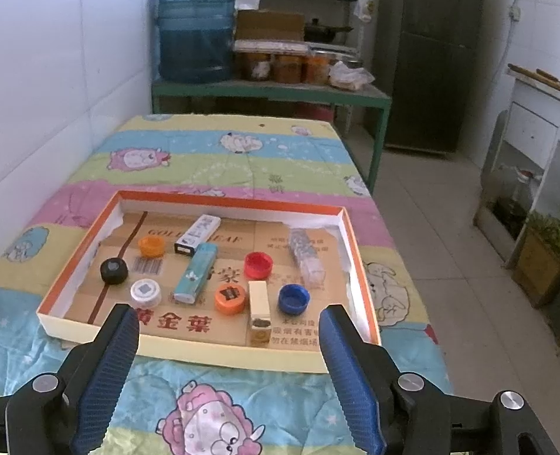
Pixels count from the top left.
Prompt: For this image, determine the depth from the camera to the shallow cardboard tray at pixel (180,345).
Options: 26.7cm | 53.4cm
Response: 26.7cm

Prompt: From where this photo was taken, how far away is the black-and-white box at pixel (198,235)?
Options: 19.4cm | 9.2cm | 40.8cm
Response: 40.8cm

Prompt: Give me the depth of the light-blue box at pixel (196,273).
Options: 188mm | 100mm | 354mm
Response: 354mm

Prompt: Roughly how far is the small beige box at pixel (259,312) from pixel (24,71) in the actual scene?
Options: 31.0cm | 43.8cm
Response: 43.8cm

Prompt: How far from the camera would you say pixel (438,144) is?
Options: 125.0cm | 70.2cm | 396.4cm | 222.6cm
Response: 222.6cm

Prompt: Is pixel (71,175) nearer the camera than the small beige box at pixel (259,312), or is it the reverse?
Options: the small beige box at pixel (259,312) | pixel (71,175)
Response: the small beige box at pixel (259,312)

